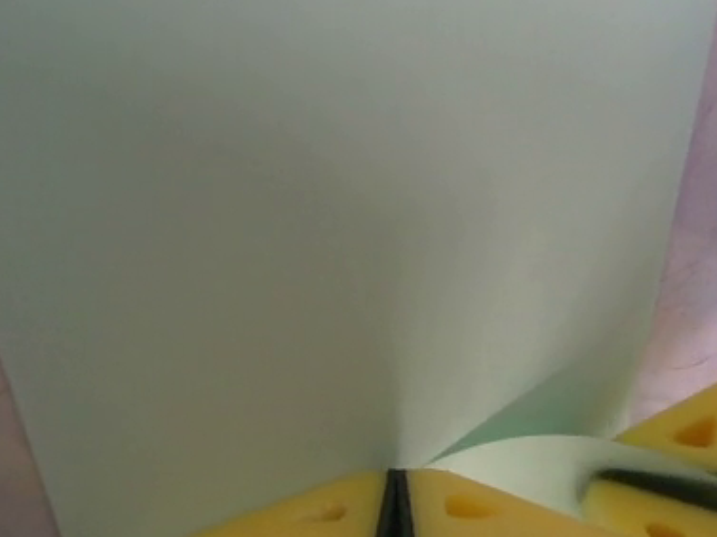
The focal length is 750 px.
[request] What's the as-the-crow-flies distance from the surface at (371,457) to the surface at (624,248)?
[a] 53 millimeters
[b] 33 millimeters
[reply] a
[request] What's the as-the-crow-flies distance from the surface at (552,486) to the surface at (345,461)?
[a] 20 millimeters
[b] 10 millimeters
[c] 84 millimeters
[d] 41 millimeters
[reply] d
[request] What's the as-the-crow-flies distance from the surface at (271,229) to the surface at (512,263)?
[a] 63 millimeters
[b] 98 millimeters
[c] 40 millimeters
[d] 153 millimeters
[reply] c
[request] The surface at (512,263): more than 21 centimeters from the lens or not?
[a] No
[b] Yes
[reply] a
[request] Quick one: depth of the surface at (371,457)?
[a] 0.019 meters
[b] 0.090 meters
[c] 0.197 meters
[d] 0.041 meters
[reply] b
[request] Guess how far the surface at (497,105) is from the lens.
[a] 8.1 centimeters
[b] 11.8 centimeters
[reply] a
